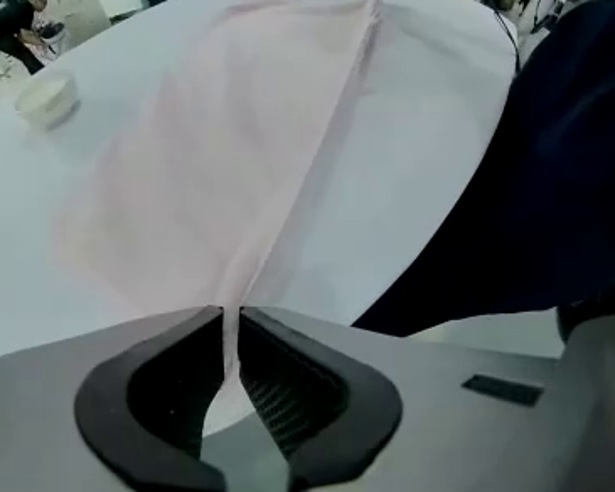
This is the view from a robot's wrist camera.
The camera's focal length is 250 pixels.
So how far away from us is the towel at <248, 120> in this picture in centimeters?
23.7 centimeters.
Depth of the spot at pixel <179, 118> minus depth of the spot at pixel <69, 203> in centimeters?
4.6 centimeters.
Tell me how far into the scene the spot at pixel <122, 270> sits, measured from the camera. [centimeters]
17.4 centimeters.
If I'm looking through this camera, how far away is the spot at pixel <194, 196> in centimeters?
20.2 centimeters.
